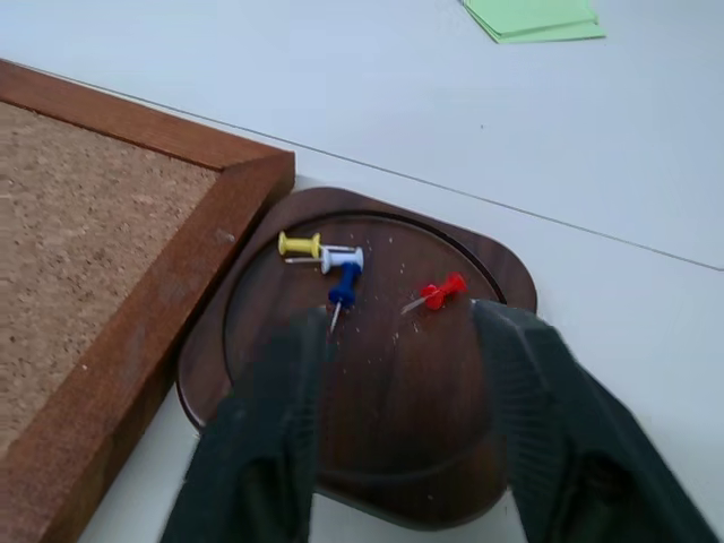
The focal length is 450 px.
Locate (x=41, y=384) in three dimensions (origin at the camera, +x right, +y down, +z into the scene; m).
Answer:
(-0.078, 0.027, 0.109)

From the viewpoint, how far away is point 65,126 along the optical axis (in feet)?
0.527

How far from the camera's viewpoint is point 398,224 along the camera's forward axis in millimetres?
158

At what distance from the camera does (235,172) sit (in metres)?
0.155

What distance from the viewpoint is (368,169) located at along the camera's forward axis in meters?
0.186

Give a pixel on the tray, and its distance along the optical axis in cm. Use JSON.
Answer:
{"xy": [373, 442], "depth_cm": 11.6}

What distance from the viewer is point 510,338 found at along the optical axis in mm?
77

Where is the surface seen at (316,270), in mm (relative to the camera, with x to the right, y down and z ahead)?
(-13, -1, 143)

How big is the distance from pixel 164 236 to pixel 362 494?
9.5 centimetres

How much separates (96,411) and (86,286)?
0.126 ft

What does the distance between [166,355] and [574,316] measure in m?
0.131

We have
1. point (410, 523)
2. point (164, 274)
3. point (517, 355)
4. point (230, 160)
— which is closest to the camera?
point (517, 355)

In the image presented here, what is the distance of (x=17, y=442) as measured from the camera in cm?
10.0

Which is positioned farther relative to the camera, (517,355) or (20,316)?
(20,316)

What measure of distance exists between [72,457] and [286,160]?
111 millimetres

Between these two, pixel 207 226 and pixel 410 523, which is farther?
pixel 207 226

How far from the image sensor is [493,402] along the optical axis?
0.082 metres

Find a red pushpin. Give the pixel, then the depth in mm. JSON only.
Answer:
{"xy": [438, 293], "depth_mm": 140}

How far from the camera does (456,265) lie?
5.91 inches
